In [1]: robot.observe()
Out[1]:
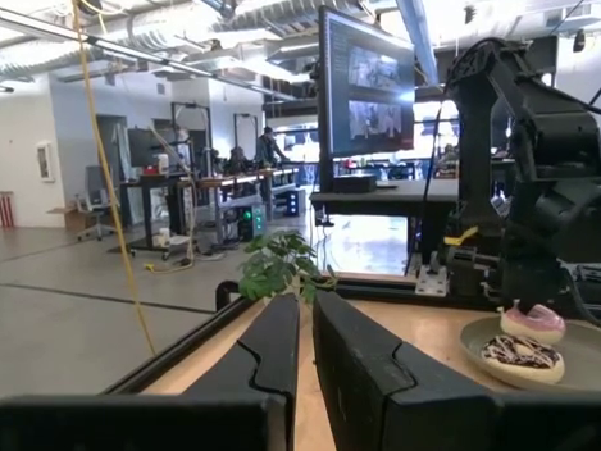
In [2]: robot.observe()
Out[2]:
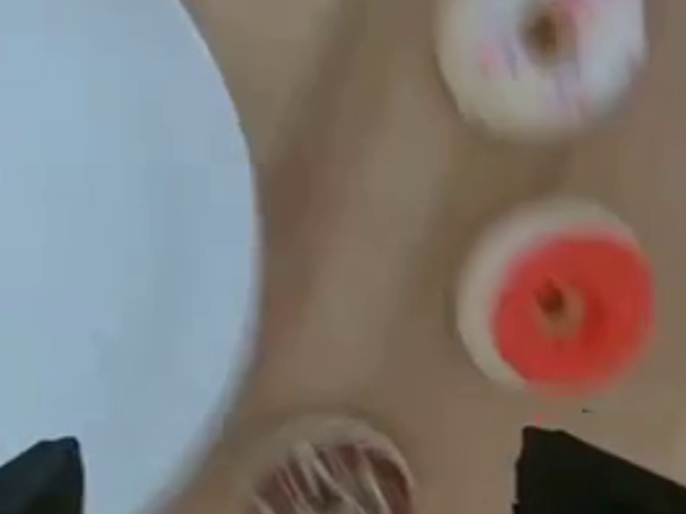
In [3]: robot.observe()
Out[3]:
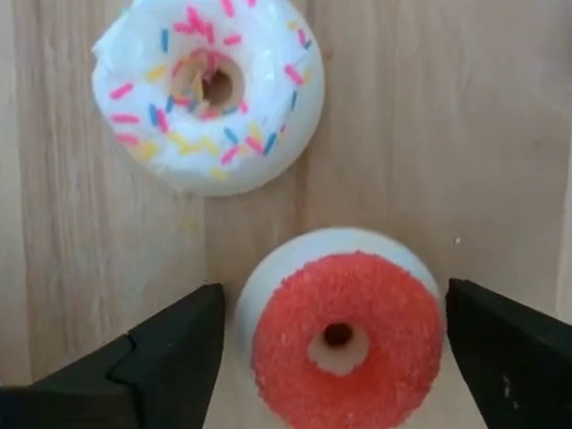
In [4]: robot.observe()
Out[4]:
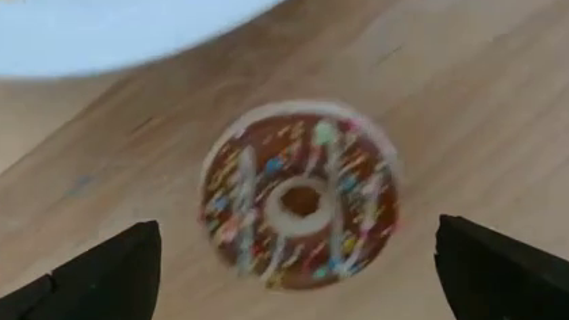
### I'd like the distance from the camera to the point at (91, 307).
0.07 metres.

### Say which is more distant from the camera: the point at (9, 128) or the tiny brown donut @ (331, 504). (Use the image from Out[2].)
The tiny brown donut @ (331, 504).

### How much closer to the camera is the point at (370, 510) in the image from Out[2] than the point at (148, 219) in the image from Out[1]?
4.55 metres.

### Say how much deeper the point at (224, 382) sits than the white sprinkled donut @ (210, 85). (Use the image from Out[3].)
0.02 metres.

